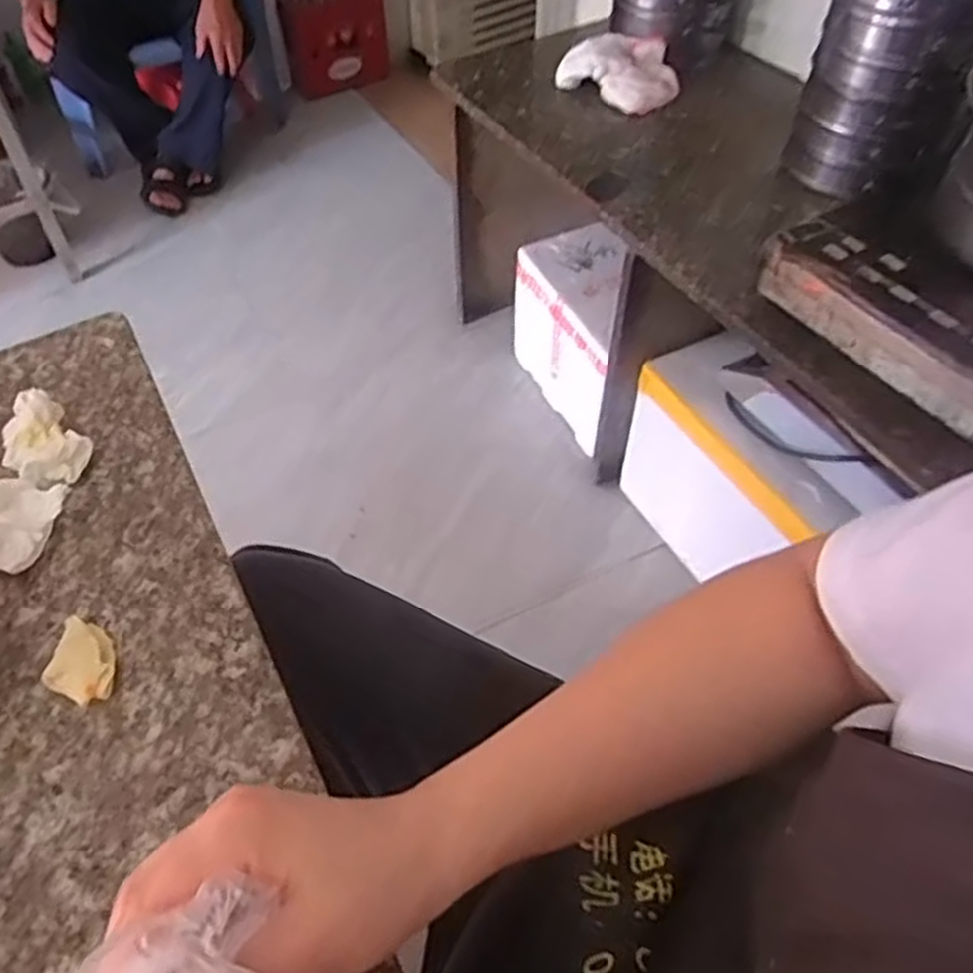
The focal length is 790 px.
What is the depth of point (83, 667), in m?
0.382
